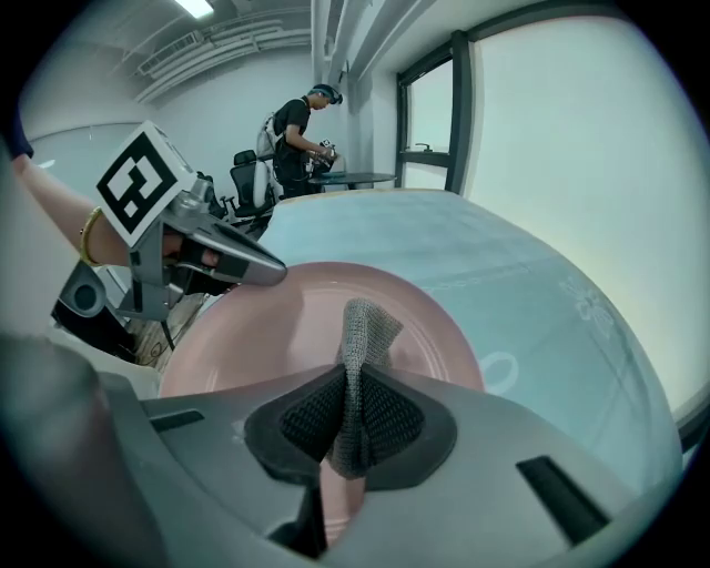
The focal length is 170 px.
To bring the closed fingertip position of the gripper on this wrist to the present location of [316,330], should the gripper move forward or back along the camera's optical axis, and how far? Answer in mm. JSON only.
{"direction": "forward", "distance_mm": 57}

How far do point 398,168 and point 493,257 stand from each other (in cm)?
183.2

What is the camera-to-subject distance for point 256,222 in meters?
2.244

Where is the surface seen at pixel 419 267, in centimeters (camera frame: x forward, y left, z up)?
(23.9, -9.8, 2.0)

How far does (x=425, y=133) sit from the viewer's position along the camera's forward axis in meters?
1.111

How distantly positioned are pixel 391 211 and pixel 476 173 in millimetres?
866

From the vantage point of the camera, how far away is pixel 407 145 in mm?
1418

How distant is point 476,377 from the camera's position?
0.097 metres

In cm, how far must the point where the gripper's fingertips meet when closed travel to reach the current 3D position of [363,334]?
2.2

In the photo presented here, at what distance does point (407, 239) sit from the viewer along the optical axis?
0.310 metres

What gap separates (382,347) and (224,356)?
0.146 metres

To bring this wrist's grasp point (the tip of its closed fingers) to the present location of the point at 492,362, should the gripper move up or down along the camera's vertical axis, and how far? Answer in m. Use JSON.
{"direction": "down", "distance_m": 0.026}

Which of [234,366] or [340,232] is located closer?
[234,366]

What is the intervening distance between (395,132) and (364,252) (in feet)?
6.239

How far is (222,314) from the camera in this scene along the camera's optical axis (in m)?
0.144

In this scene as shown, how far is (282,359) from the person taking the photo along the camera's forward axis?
0.454 feet

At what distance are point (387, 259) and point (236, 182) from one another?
258.1cm

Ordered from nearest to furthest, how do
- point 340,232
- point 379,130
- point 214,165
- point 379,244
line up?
point 379,244
point 340,232
point 379,130
point 214,165

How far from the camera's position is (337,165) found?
7.029ft

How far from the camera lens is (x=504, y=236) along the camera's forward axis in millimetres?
328

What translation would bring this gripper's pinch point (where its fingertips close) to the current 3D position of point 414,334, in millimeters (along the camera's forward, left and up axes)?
(42, -64, 3)

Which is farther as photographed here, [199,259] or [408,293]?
[408,293]

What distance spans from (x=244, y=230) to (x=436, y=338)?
9.396 ft

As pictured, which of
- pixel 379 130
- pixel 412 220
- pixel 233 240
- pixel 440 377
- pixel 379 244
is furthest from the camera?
pixel 379 130

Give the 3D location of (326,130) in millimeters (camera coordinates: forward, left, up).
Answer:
(1896, 394, 2160)

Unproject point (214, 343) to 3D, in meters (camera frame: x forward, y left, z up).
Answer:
(0.130, 0.136, -0.061)

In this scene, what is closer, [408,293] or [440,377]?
[440,377]
